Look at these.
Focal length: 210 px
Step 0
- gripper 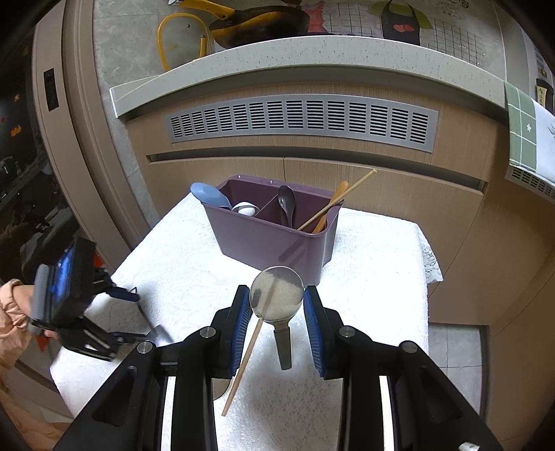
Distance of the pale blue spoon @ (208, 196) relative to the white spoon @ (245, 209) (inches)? 2.7 inches.
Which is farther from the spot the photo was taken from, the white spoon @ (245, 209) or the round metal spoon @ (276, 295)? The white spoon.
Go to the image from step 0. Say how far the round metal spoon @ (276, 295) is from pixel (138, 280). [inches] 12.4 inches.
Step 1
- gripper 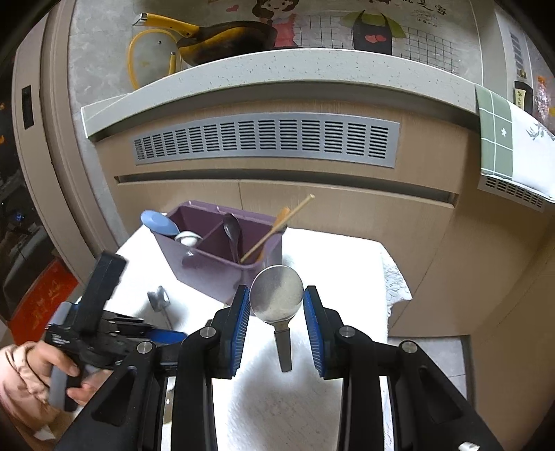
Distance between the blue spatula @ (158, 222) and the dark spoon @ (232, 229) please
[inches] 4.4 inches.
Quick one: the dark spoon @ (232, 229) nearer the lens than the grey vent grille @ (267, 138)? Yes.
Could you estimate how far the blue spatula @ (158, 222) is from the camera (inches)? 10.7 inches.
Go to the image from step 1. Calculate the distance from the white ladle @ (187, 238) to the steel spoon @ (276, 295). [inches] 6.6 inches.
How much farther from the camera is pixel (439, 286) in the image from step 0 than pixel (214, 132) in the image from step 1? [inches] 4.0 inches.
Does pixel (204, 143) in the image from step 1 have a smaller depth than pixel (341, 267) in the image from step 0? No.
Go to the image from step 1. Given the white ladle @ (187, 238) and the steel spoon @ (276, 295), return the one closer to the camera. The steel spoon.
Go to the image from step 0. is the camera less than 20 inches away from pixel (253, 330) Yes.
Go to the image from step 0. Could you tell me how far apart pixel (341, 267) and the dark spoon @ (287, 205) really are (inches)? 4.9 inches.
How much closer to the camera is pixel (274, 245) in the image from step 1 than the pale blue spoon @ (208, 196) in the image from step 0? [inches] 2.0 inches.
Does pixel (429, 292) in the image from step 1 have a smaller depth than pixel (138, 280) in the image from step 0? No.
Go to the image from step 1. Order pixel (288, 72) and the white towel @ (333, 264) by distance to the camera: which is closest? Pixel (288, 72).
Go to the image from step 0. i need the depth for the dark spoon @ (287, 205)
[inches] 11.7 inches.
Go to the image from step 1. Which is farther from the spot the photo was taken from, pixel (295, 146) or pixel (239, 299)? Pixel (295, 146).
